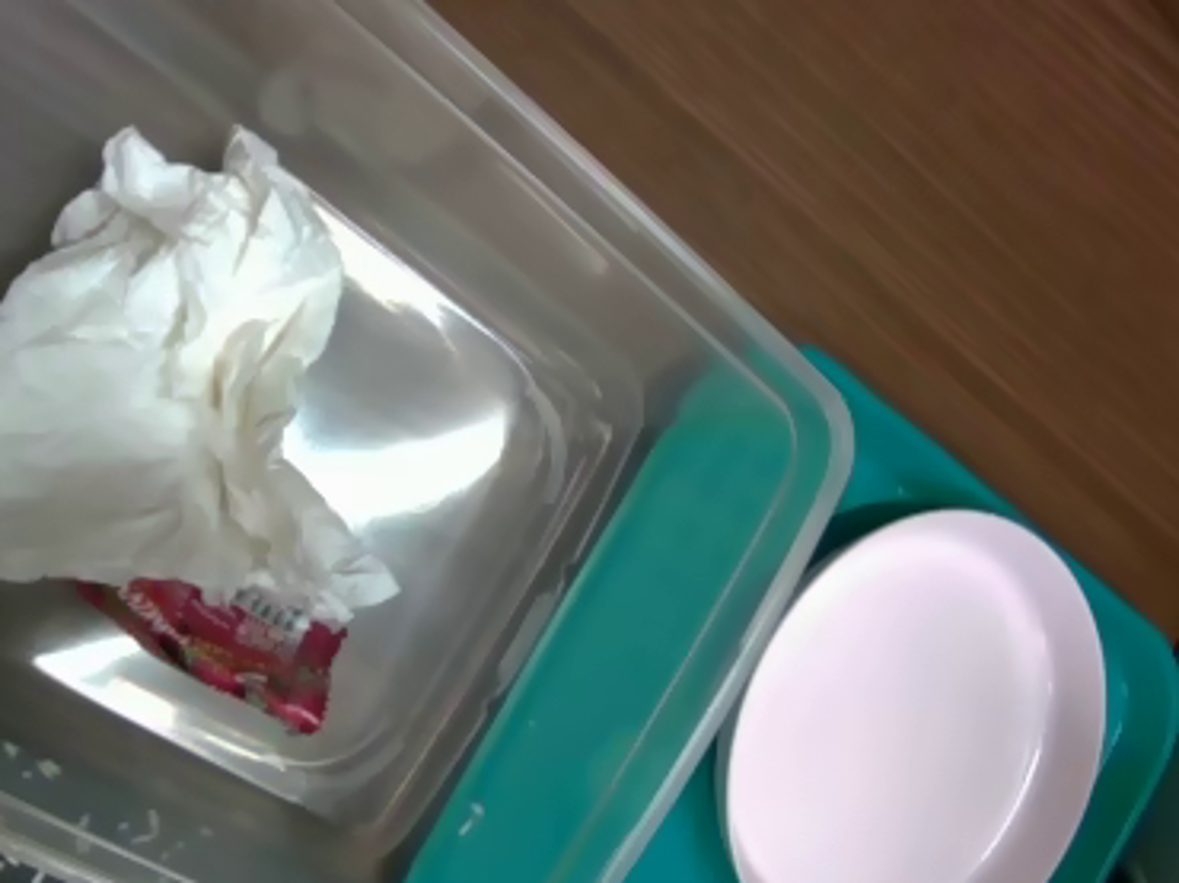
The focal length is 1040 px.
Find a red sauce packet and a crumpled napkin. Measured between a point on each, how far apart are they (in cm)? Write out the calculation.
Red sauce packet: pixel (224, 632), depth ≈ 27.2 cm
Crumpled napkin: pixel (164, 358), depth ≈ 25.9 cm
Gap across the image ≈ 7.1 cm
Depth gap = 27.2 − 25.9 = 1.3 cm
Straight-line distance = √(gap across the image² + depth gap²) = √(7.1² + 1.3²) = 7.2 cm
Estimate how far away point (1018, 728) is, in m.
0.43
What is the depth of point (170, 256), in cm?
25.5
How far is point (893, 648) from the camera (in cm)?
40.4
